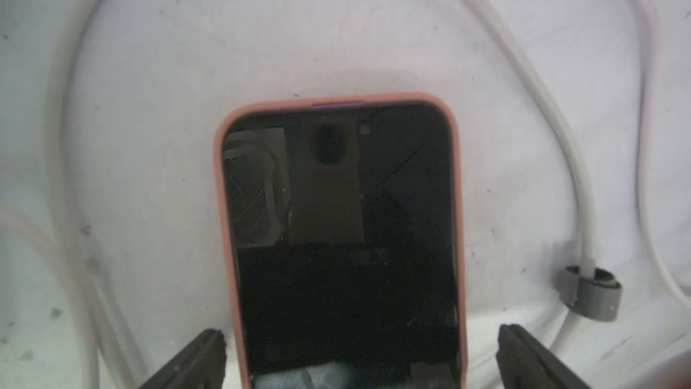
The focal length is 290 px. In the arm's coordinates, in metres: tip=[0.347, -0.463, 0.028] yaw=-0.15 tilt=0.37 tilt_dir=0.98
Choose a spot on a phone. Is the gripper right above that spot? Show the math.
Phone: pixel (312, 325)
Going straight down, the gripper lands at: (348, 337)
Gap right in the image ≈ -0.012 m
Gap up in the image ≈ 0.007 m
Image right, in the arm's axes = (cos(yaw), sin(yaw)) = (cos(-0.15), sin(-0.15)) = (0.989, -0.149)
Image up, in the arm's axes = (-sin(yaw), cos(yaw)) = (0.149, 0.989)
Move = gap right × image right + gap up × image up = -0.012 × (0.989, -0.149) + 0.007 × (0.149, 0.989) = (-0.011, 0.009) m
Goal = tip + move = (0.347, -0.463) + (-0.011, 0.009) = (0.336, -0.454) m
Distance to move = √((-0.011)² + 0.009²) = 0.014 m
Lined up (within 0.02 m)? 0.014 < 0.02, so yes
